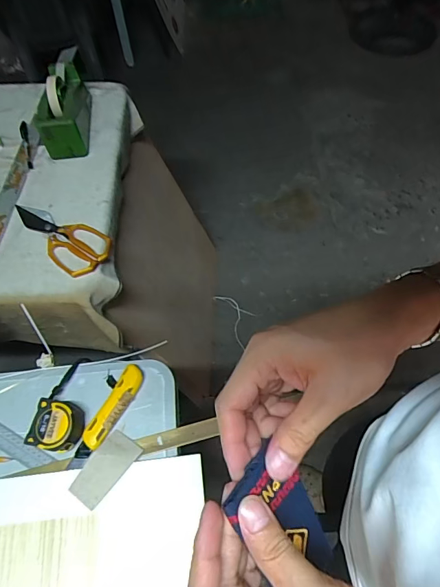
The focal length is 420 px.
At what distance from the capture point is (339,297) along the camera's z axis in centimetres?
153.2

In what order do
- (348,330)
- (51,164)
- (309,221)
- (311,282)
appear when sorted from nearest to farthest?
(348,330)
(51,164)
(311,282)
(309,221)

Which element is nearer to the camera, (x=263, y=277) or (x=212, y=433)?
(x=212, y=433)

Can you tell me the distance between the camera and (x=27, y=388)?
25.38 inches

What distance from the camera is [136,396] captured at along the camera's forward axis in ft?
2.067

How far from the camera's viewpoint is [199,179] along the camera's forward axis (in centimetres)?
186.9

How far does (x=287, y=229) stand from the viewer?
1.695 meters

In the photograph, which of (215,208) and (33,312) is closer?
(33,312)

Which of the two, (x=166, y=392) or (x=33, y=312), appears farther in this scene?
(x=33, y=312)

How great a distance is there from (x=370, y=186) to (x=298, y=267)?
557 mm

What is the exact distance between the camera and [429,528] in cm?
31.7

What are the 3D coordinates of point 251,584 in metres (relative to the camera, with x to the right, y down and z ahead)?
(0.019, 0.175, 0.252)

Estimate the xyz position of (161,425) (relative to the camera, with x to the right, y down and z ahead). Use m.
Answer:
(-0.087, 0.197, 0.623)

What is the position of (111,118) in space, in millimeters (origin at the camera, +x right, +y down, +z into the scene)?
(-248, -401, 959)

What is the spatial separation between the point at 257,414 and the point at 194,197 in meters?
1.648

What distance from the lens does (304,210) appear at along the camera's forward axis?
175.9 centimetres

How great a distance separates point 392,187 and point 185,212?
976mm

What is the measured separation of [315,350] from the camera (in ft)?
0.786

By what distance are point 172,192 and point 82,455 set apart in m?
0.915

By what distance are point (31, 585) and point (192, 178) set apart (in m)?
1.594

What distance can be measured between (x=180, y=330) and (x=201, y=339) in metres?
0.156

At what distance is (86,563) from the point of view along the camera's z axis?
0.552m

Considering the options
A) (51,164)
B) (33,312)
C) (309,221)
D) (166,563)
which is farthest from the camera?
(309,221)
